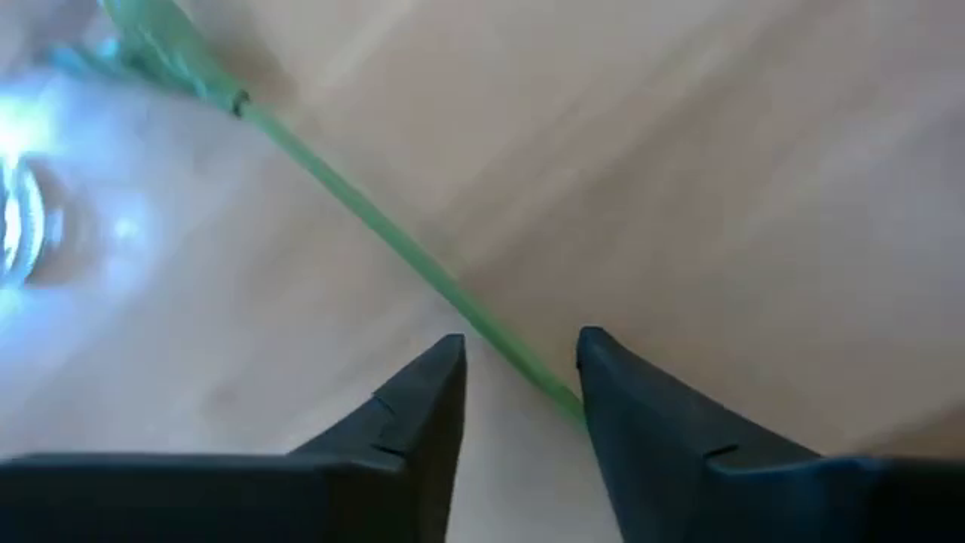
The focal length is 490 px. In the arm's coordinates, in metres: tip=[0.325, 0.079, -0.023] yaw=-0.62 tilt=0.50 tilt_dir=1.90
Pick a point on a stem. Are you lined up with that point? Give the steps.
Stem: pixel (526, 365)
Going straight down, the gripper lands at: (531, 361)
Error right in the image ≈ 0.004 m
Error up in the image ≈ 0.003 m
Image right, in the arm's axes = (cos(yaw), sin(yaw)) = (cos(-0.62), sin(-0.62)) = (0.814, -0.581)
Image up, in the arm's axes = (-sin(yaw), cos(yaw)) = (0.581, 0.814)
Move = error right * image right + error up * image up = 0.004 * (0.814, -0.581) + 0.003 * (0.581, 0.814) = (0.005, 0.000) m
New position = tip + move = (0.325, 0.079) + (0.005, 0.000) = (0.330, 0.079) m
Distance to move = sqrt(0.005^2 + 0.000^2) = 0.005 m
Lined up (within 0.02 m)? 0.005 < 0.02, so yes
